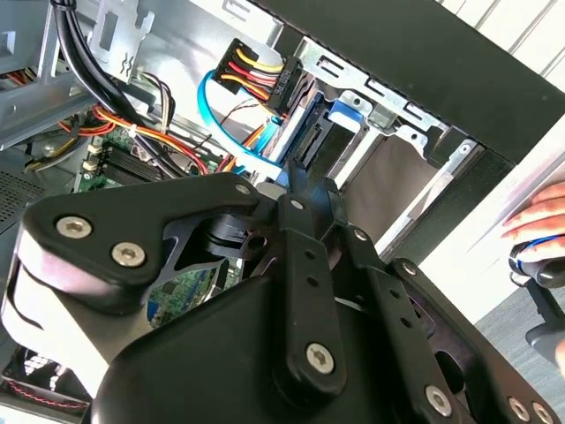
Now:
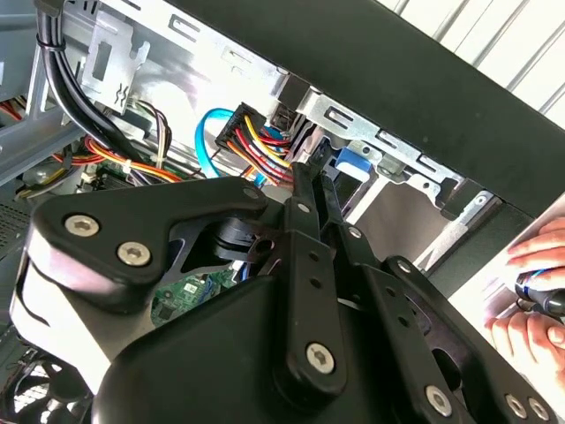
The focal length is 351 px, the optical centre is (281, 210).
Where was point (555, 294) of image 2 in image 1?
[546, 266]
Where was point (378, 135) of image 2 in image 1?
[367, 83]
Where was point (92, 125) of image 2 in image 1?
[99, 89]
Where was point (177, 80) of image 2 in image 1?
[179, 55]
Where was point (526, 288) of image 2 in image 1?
[519, 262]
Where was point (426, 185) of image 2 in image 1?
[414, 136]
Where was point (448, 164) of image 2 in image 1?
[432, 112]
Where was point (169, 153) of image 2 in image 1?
[172, 125]
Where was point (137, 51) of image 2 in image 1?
[142, 21]
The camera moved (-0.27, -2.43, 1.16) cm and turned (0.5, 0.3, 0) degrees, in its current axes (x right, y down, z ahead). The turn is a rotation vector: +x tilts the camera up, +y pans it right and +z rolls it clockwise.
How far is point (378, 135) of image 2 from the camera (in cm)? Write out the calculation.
Match in image 1: (367, 83)
Lens distortion: small
With the camera's turn undone = (367, 83) rotated by (-0.5, -0.3, 0) degrees = (365, 87)
Disparity in y = 87 - 135 = -48 px
Pixels from centre = 87 - 210 = -123 px
Depth = (focal length · move down - pixels from centre · move ahead) / disparity = (351 · (-2.43) - (-123) · 1.16) / (-48) = (-852.93 - (-142.68)) / (-48) = -710.25 / (-48) = 14.8 cm
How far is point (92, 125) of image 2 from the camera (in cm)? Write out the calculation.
Match in image 1: (99, 89)
Lens distortion: small
With the camera's turn undone = (99, 89) rotated by (-0.5, -0.3, 0) degrees = (97, 92)
Disparity in y = 92 - 125 = -33 px
Pixels from centre = 92 - 210 = -118 px
Depth = (focal length · move down - pixels from centre · move ahead) / disparity = (351 · (-2.43) - (-118) · 1.16) / (-33) = (-852.93 - (-136.88)) / (-33) = -716.05 / (-33) = 21.7 cm
